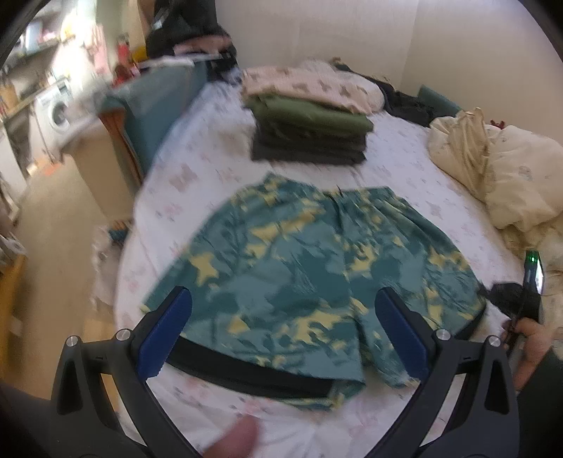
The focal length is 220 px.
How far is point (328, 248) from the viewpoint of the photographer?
0.35 m

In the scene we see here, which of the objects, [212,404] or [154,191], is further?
[154,191]

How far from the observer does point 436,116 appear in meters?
0.91

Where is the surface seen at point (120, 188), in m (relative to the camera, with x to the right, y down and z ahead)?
(-0.573, -0.135, 0.604)

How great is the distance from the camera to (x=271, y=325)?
0.26 metres

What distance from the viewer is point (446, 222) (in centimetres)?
43.3

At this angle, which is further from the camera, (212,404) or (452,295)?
(452,295)

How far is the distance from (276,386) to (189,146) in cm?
51.5

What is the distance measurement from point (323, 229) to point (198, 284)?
223 millimetres

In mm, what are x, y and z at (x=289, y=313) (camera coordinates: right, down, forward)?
(9, 115, 273)

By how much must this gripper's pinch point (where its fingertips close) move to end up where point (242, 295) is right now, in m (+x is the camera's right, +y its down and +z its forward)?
(-0.054, 0.058, 0.150)

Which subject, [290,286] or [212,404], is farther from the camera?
[290,286]

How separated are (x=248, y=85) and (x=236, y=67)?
83.9cm

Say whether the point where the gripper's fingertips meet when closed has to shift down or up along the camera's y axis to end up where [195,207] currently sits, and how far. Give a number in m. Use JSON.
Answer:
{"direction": "up", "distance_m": 0.070}

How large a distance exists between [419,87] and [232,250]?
5.742 ft

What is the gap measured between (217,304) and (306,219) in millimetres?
208

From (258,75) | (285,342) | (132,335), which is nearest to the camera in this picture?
(132,335)

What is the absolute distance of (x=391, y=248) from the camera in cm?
36.4

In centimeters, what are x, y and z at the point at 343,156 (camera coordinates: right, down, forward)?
(15.3, -17.6, 51.1)

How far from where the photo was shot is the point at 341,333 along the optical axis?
25.2 cm

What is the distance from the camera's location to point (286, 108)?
41.3cm

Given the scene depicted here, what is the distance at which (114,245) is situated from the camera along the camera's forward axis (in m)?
0.66

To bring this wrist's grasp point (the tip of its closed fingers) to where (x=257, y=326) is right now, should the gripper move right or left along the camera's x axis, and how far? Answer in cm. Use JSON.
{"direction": "left", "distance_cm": 3.1}

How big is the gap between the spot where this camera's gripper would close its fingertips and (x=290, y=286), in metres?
0.18

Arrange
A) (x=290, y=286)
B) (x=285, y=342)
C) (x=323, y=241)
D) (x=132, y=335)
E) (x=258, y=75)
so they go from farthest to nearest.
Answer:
(x=258, y=75) > (x=323, y=241) > (x=290, y=286) > (x=285, y=342) > (x=132, y=335)

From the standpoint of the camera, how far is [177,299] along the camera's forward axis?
9.1 cm

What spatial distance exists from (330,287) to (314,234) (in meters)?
0.10
